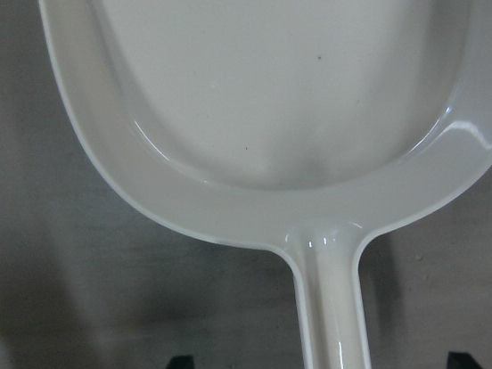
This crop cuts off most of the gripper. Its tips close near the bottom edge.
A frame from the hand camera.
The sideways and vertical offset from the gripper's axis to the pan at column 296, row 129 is 0.7 cm left and 9.7 cm up.
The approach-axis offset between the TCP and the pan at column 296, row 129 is 9.4 cm.
